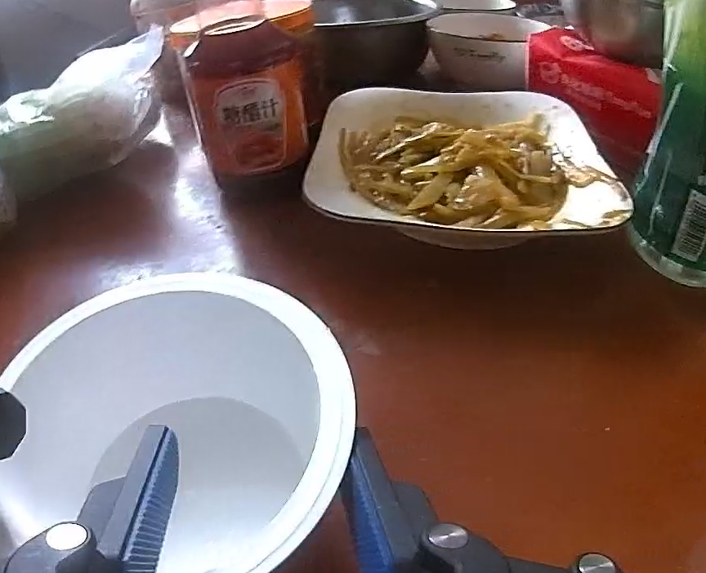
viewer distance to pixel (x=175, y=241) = 26.4 cm
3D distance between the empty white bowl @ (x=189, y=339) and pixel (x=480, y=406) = 10.6 cm
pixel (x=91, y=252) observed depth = 26.2 cm
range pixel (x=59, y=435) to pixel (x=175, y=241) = 15.0 cm
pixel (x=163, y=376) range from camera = 16.1 cm
